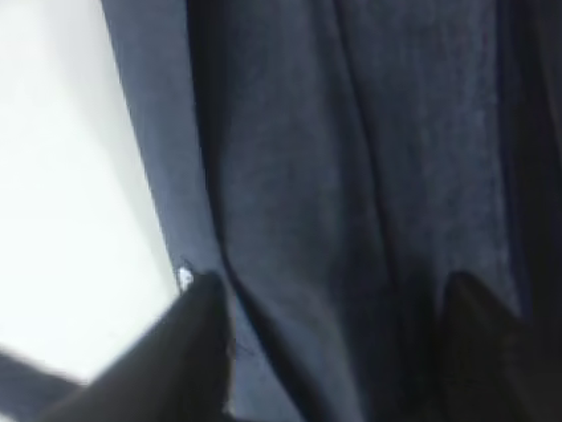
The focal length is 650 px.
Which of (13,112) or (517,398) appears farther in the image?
(13,112)

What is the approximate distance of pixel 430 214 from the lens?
120 millimetres

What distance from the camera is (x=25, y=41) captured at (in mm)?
271

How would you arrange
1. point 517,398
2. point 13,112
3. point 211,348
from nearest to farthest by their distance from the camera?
point 517,398
point 211,348
point 13,112

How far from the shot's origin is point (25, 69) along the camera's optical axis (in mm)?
271

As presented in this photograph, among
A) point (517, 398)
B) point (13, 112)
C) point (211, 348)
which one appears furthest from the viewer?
point (13, 112)

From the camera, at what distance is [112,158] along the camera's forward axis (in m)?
0.28

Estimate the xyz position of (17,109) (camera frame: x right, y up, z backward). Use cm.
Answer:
(-10.7, 4.2, -27.1)

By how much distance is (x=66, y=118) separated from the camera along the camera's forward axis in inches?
10.86

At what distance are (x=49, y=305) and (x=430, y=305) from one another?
0.650 ft

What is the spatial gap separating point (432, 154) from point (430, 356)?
36 millimetres

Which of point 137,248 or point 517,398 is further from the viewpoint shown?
point 137,248

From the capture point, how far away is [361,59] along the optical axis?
0.394 ft

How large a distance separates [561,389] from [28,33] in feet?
0.83

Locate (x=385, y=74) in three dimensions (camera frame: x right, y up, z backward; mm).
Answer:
(20, 25, -120)

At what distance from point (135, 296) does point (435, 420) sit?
0.19 meters

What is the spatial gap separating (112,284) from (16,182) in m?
0.06

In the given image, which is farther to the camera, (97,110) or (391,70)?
(97,110)

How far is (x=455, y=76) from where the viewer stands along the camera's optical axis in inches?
4.74

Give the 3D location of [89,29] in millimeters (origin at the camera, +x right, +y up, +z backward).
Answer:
(-81, 77, -277)

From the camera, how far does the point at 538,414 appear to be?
2.95 inches

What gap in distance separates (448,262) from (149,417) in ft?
0.21

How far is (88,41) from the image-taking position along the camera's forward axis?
0.910 ft
